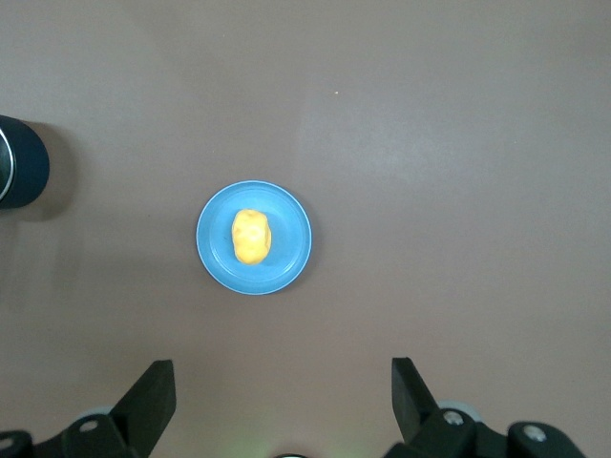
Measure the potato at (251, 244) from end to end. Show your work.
Physical span ≈ 9.2 cm
Edge pixels: (251, 209), (251, 264)
Span in the image = 264 - 209 = 55 px
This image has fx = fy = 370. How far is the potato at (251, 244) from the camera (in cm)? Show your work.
Distance from the camera = focal length · physical span / span in the image = 370 · 9.2 / 55 = 61.9 cm
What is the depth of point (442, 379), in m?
0.689
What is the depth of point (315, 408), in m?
0.704
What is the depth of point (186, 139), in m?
0.637
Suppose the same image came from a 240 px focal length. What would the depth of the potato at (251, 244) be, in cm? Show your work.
Distance from the camera = focal length · physical span / span in the image = 240 · 9.2 / 55 = 40.1 cm
